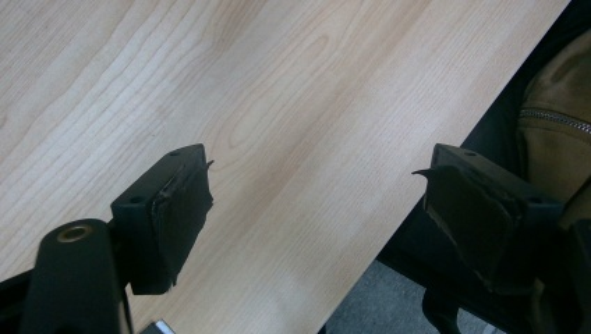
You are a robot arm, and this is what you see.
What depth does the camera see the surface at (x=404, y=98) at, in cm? 22.3 centimeters
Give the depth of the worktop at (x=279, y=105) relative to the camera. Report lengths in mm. 216 millimeters
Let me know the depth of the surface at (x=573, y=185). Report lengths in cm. 24.1 centimeters
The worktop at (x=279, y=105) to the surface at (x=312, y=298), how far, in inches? 5.6 inches
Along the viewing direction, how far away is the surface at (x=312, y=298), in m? 0.218 meters
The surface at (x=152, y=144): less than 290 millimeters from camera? yes
